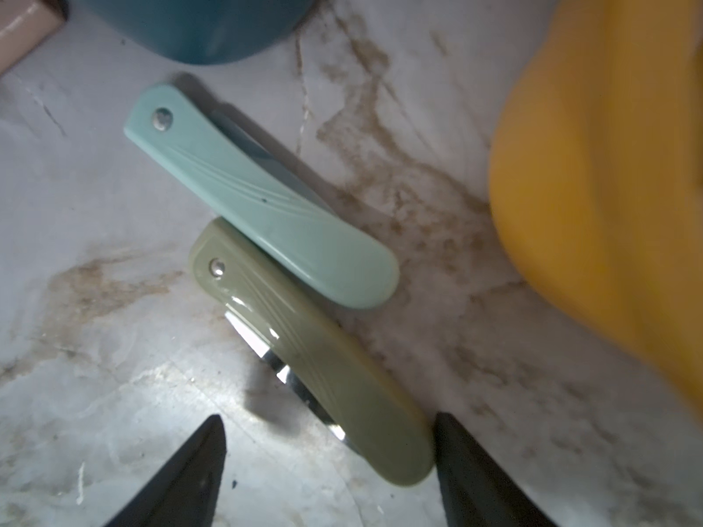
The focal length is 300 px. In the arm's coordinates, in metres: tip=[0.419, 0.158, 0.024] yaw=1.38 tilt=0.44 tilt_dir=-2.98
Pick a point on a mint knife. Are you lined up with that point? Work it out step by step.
Mint knife: at (262, 205)
Spot straight below the gripper: (332, 430)
Error right in the image ≈ -0.021 m
Error up in the image ≈ 0.066 m
Image right, in the arm's axes = (cos(yaw), sin(yaw)) = (cos(1.38), sin(1.38)) = (0.190, 0.982)
Image up, in the arm's axes = (-sin(yaw), cos(yaw)) = (-0.982, 0.190)
Move = error right * image right + error up * image up = -0.021 * (0.190, 0.982) + 0.066 * (-0.982, 0.190) = (-0.069, -0.008) m
Target = tip + move = (0.419, 0.158) + (-0.069, -0.008) = (0.350, 0.150) m
Length of the move = sqrt((-0.069)^2 + (-0.008)^2) = 0.069 m
Lined up (within 0.02 m)? 0.069 >= 0.02, so no
